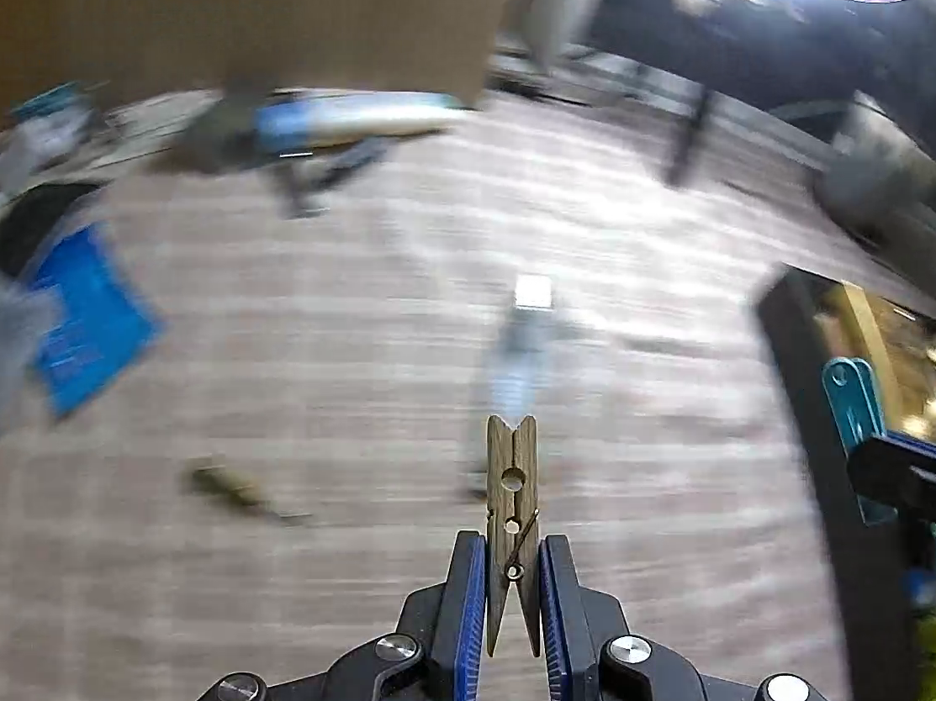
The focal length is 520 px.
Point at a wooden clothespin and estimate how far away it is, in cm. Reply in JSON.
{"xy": [513, 503], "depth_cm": 11.5}
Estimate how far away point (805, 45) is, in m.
0.44
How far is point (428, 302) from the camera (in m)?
0.27
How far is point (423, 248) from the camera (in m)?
0.28
